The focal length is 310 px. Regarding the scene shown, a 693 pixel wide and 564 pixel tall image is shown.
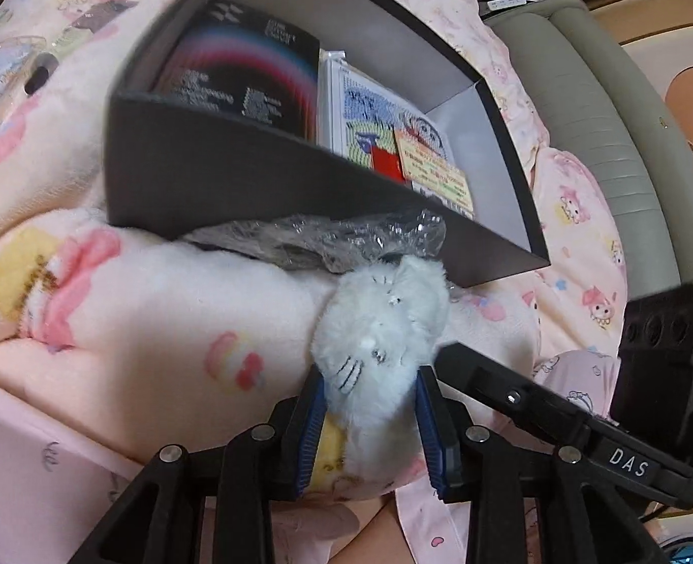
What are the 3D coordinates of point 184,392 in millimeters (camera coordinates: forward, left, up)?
(95, 58, -38)

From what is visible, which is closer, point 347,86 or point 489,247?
point 489,247

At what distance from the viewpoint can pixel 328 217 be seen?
125 millimetres

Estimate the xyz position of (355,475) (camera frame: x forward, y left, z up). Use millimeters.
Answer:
(116, -3, -82)

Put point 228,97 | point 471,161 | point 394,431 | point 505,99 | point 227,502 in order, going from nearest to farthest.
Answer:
point 227,502 → point 394,431 → point 228,97 → point 471,161 → point 505,99

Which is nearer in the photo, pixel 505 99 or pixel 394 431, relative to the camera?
pixel 394 431

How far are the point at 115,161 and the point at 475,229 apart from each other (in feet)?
0.490

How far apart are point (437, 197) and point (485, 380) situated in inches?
6.79

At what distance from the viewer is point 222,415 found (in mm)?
100

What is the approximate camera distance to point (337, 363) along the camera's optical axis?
110 mm

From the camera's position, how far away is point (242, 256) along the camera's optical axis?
0.437ft

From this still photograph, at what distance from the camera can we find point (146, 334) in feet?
0.308

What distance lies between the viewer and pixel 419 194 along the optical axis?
0.361 ft

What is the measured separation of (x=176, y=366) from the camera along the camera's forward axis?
0.096m

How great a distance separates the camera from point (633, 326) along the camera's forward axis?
136 mm

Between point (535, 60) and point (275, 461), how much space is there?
4.200 ft

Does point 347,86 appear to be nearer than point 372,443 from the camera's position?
No

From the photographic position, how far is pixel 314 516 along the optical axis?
0.108m

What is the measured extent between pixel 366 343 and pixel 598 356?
0.286m

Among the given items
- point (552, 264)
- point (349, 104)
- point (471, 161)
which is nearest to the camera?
point (349, 104)

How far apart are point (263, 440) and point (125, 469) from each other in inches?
2.41

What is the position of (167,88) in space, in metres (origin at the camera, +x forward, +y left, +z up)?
(0.116, 0.091, 0.097)

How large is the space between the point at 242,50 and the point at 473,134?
0.251m
